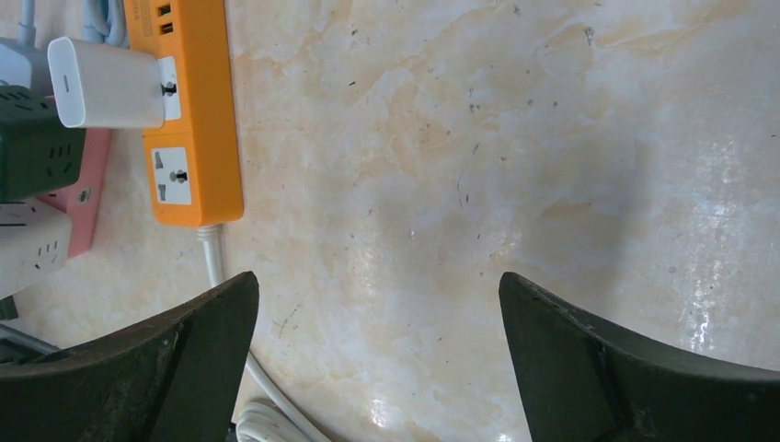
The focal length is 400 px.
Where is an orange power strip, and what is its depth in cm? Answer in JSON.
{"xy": [177, 29], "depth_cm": 21.4}
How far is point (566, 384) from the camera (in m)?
0.095
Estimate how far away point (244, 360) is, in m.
0.132
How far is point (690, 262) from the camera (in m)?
0.150
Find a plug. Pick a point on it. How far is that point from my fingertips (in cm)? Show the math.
Where the fingertips would meet: pixel (379, 278), depth: about 14.9 cm
Plug: pixel (41, 147), depth: about 25.1 cm
Ahead = object depth - fingertip depth = 25.1 - 14.9 = 10.2 cm
Right of the fingertips: about -21.9 cm
Down from the fingertips: about -6.9 cm
Total distance = sqrt(ahead^2 + right^2 + down^2) = sqrt(10.2^2 + (-21.9)^2 + (-6.9)^2) = 25.1 cm
